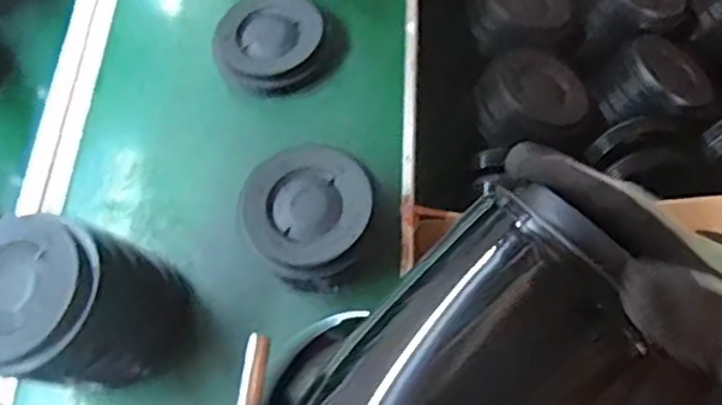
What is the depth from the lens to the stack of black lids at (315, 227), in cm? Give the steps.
Edge pixels: (307, 144), (307, 291)
Physical size parallel to the image plane ≈ 12.8 cm
Size in pixels = 291 − 144 = 147 px
Focal length ≈ 710 px
Depth = focal length × physical size ÷ size in pixels = 710 × 12.8 ÷ 147 = 61.8 cm
